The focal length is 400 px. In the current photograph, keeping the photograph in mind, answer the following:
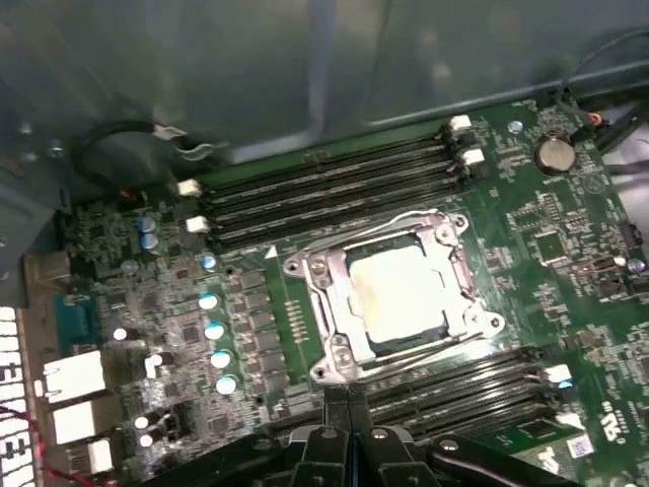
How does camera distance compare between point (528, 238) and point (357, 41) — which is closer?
point (357, 41)

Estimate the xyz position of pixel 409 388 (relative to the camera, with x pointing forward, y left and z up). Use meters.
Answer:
(0.198, -0.043, -0.069)

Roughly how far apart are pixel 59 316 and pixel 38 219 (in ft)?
0.181

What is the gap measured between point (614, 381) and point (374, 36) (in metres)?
0.206

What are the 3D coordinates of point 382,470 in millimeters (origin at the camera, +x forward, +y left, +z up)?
(90, -14, -50)

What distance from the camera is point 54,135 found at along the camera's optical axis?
0.518ft

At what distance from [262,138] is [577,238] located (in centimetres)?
18.1

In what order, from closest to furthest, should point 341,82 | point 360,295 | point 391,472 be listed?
point 391,472 → point 341,82 → point 360,295

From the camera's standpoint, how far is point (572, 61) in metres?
0.215

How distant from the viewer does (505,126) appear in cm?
23.5

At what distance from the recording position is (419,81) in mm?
195

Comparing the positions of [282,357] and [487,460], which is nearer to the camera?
[487,460]

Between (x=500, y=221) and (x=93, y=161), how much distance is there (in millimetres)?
207

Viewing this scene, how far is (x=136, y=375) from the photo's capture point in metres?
0.196

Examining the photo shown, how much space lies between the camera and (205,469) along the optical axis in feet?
0.310

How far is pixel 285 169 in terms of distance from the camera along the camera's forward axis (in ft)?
0.716

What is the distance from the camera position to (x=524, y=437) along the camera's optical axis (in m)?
0.179

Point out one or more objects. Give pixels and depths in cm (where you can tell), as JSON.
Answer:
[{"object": "grey metal cpu cover", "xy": [327, 305], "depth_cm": 20.3}, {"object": "thin wire lever", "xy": [427, 354]}]
